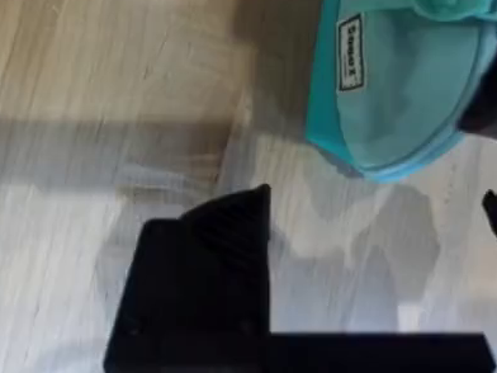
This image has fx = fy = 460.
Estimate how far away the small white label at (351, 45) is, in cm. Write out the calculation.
True size ~ 3.5 cm
Edge pixels: (351, 18), (351, 89)
Size in the image = 89 - 18 = 71 px
Distance from the camera = focal length * true size / size in the image = 460 * 3.5 / 71 = 22.7 cm
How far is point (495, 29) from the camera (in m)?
0.179
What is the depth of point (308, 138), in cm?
24.5
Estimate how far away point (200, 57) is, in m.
0.233
